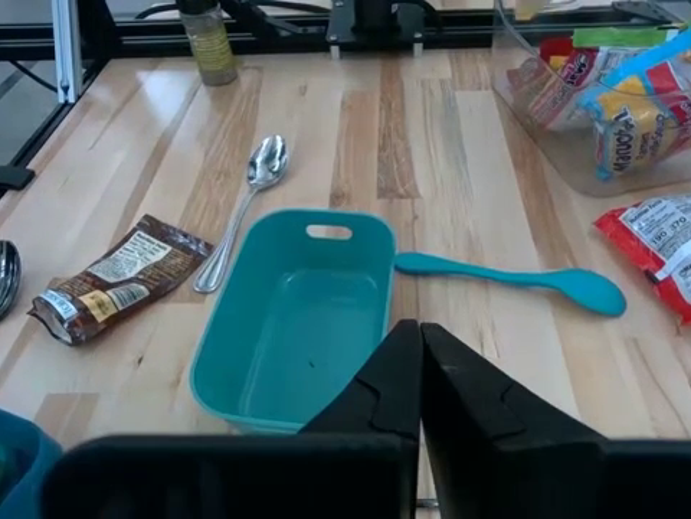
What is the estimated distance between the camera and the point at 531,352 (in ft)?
1.034

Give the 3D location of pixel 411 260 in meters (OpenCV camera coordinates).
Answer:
(0.053, 0.001, 0.371)

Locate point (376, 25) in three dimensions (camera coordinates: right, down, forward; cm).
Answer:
(4.1, -30.2, 60.2)

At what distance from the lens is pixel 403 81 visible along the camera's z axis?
0.563 meters

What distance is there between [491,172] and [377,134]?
128 millimetres

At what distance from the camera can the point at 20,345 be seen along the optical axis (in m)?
0.356

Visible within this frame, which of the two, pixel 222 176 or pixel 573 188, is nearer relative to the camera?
pixel 573 188

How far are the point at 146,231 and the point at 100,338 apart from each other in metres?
0.106

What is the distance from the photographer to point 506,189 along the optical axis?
1.392 feet

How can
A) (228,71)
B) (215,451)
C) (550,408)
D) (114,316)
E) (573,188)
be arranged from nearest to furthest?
(215,451), (550,408), (114,316), (573,188), (228,71)

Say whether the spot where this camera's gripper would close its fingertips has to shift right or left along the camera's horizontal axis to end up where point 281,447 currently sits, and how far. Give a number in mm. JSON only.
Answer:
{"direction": "left", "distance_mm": 22}

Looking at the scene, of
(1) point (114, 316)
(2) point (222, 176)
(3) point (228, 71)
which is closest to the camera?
(1) point (114, 316)

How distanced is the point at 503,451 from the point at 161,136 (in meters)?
0.540

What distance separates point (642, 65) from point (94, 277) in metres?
0.443

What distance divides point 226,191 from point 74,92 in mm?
284

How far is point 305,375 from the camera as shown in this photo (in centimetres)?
31.6

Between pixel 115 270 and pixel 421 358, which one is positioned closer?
pixel 421 358

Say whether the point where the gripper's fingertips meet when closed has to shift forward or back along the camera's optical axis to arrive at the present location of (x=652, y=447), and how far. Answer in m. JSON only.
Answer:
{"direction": "back", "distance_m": 0.075}

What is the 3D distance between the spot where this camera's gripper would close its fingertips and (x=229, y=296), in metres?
0.212

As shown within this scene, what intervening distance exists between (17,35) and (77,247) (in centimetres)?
45.3

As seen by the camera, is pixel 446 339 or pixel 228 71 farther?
pixel 228 71

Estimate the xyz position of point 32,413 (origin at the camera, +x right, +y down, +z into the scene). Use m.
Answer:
(-0.206, 0.101, 0.320)

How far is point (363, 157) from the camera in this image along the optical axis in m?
0.472

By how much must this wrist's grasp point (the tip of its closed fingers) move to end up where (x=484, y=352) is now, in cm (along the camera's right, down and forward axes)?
(7.9, 4.5, 21.1)

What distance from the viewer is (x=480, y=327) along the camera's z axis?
332 millimetres

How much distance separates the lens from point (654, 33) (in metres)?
0.351

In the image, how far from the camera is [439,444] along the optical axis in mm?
80
